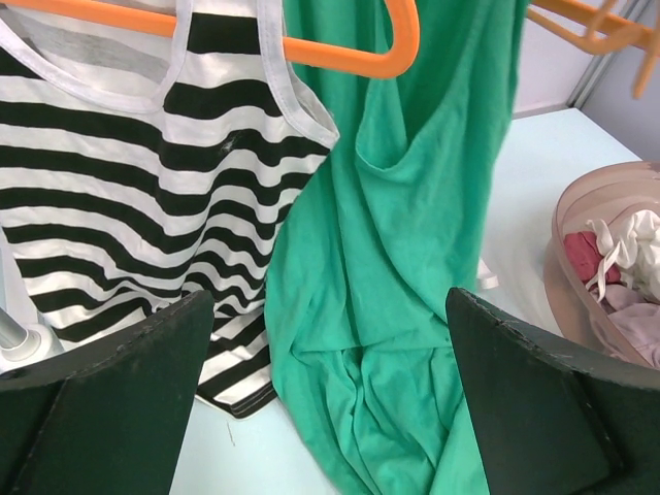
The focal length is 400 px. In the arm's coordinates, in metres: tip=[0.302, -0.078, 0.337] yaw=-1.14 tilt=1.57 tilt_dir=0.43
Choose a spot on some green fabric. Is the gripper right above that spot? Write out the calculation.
Green fabric: at (390, 411)
Spot straight below the gripper: (311, 476)
Error right in the image ≈ 0.075 m
Error up in the image ≈ 0.048 m
Image right, in the arm's axes = (cos(yaw), sin(yaw)) = (cos(-1.14), sin(-1.14)) = (0.418, -0.909)
Image up, in the arm's axes = (-sin(yaw), cos(yaw)) = (0.909, 0.418)
Move = error right × image right + error up × image up = 0.075 × (0.418, -0.909) + 0.048 × (0.909, 0.418) = (0.075, -0.048) m
New position = tip + move = (0.302, -0.078) + (0.075, -0.048) = (0.377, -0.126) m
Distance to move = √(0.075² + (-0.048)²) = 0.089 m
Lined up (within 0.02 m)? 0.089 ≥ 0.02, so no
